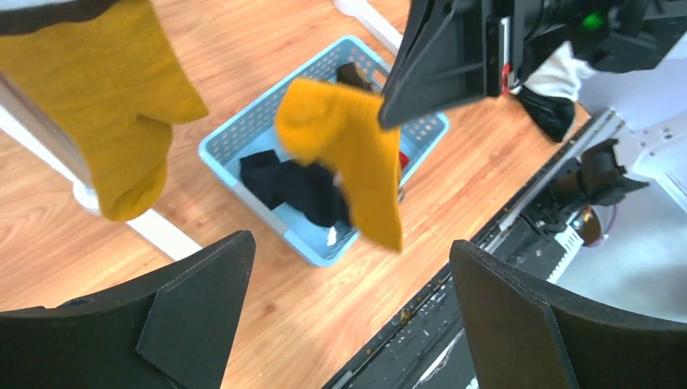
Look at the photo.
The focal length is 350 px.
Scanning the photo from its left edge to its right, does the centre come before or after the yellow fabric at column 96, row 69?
after
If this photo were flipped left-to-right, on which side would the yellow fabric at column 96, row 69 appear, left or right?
right
